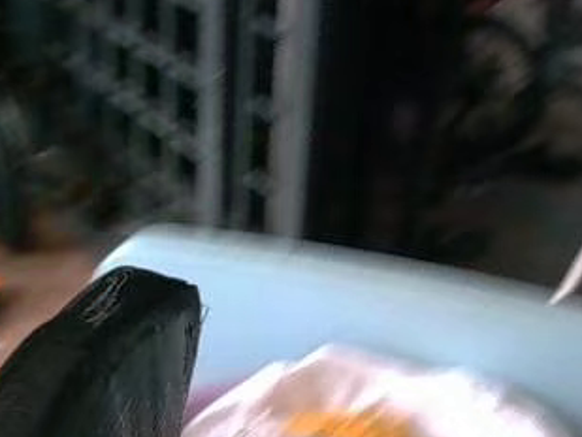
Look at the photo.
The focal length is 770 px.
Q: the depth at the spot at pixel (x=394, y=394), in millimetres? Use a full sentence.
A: In this image, the depth of the spot at pixel (x=394, y=394) is roughly 444 millimetres.
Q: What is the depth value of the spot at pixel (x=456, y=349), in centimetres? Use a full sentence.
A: The camera sees the spot at pixel (x=456, y=349) at a depth of 46 centimetres.
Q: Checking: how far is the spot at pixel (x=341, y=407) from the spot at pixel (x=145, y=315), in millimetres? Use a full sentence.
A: The spot at pixel (x=341, y=407) and the spot at pixel (x=145, y=315) are 373 millimetres apart.
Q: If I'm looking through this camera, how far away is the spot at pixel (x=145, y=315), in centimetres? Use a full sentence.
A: Seen from the camera, the spot at pixel (x=145, y=315) lies at a depth of 9 centimetres.
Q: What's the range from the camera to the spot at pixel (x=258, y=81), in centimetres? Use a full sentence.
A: Along the camera's viewing axis, the spot at pixel (x=258, y=81) is 127 centimetres out.
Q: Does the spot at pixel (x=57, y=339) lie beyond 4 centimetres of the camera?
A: Yep.
